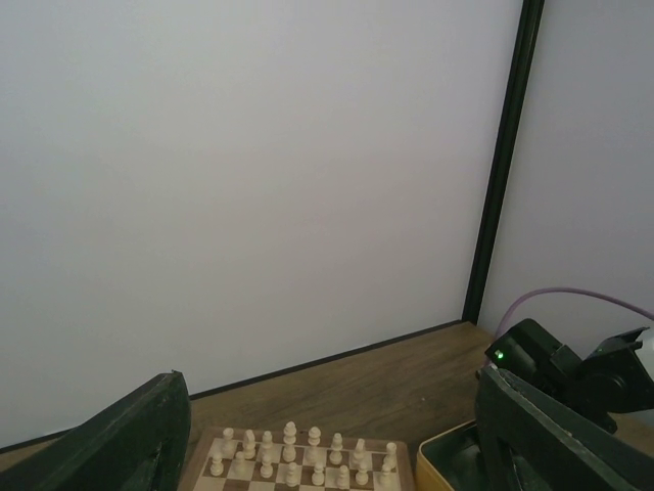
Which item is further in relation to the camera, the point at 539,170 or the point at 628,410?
the point at 539,170

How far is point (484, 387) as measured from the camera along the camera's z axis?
90 millimetres

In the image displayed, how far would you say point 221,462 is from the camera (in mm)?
504

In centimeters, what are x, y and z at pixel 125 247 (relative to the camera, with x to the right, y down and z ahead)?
(-29.2, -0.3, 56.4)

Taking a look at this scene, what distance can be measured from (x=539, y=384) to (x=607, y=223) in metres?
0.46

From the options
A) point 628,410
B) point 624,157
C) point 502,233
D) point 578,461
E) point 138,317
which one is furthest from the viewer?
point 502,233

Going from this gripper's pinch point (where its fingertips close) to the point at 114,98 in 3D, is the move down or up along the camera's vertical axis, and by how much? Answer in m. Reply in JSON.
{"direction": "up", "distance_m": 0.226}

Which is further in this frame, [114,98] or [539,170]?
[539,170]

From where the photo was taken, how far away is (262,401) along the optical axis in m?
0.67

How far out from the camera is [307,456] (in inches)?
20.87

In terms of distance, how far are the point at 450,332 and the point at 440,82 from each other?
54.0cm

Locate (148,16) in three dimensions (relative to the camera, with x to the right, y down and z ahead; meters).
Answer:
(-0.228, -0.290, 0.495)

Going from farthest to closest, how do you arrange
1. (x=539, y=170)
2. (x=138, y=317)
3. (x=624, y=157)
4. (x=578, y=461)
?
(x=539, y=170) → (x=624, y=157) → (x=138, y=317) → (x=578, y=461)

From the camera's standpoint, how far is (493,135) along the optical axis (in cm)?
88.7

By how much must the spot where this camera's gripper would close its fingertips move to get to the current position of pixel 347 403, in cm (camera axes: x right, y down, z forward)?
(2.8, 22.6, 57.9)

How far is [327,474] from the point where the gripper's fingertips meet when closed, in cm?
48.3

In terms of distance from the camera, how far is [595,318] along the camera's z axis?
2.549 feet

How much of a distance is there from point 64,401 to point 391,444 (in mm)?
479

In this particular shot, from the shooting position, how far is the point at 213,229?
2.045 ft

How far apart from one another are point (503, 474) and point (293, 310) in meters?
0.68

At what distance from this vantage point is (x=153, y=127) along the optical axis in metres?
0.54

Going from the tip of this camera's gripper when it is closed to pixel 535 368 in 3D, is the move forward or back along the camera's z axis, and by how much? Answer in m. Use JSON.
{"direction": "forward", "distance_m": 0.350}

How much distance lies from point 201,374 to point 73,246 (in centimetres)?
29.9

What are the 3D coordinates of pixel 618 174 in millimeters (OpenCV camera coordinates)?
(522, -135, 718)

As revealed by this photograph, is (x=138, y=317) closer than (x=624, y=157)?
Yes

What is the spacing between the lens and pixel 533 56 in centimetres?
82.7

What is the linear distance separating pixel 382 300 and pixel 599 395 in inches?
19.85
